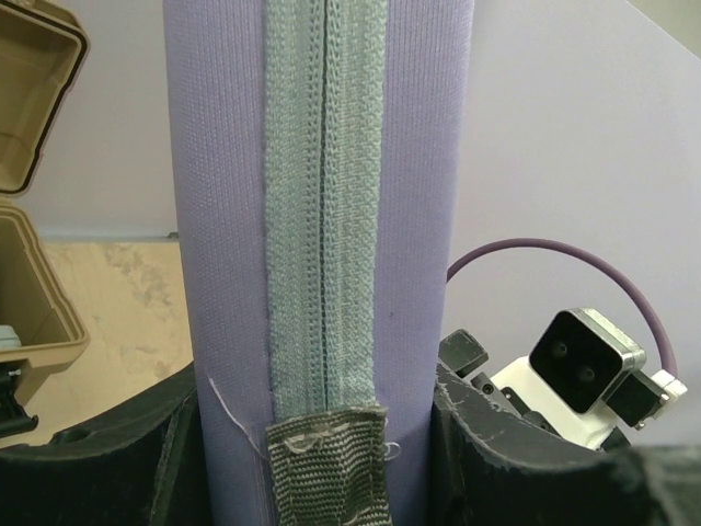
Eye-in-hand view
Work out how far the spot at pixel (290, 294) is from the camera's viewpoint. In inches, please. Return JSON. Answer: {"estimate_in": 2.8}
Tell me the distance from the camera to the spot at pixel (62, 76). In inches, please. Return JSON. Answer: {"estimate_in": 21.3}
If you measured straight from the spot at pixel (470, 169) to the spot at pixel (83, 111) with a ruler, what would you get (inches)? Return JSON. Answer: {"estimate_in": 25.8}
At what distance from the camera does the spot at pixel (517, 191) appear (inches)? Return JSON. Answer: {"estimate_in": 33.7}
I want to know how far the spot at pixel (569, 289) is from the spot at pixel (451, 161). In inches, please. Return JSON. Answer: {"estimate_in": 32.9}
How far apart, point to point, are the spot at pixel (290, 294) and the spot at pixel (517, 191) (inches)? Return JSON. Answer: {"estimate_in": 33.7}
